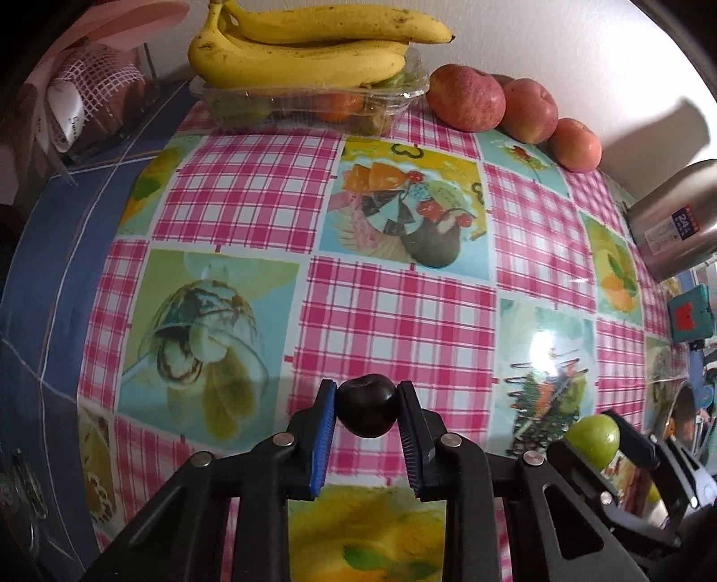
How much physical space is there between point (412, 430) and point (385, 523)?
0.319 ft

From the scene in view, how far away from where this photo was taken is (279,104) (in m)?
0.157

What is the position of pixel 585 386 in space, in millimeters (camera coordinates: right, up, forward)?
(183, -59, 167)

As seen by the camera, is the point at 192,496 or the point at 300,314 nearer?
the point at 192,496

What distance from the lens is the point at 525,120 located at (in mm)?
192

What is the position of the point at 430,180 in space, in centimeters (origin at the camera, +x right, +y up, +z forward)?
(5.1, 10.1, 18.4)

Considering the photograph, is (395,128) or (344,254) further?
(395,128)

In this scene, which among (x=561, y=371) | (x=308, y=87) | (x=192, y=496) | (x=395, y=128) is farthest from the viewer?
(x=395, y=128)

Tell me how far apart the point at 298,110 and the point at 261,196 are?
0.271 feet

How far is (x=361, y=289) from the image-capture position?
0.521ft

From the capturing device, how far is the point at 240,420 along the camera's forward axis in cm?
13.4

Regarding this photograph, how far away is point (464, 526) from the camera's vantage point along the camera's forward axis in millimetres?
43

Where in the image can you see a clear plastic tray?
(309, 96)

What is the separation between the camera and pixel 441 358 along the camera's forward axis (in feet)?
0.513

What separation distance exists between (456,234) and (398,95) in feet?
0.367

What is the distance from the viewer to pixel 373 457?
0.139 metres

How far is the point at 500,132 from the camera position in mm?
225

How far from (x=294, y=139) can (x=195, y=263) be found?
0.401ft
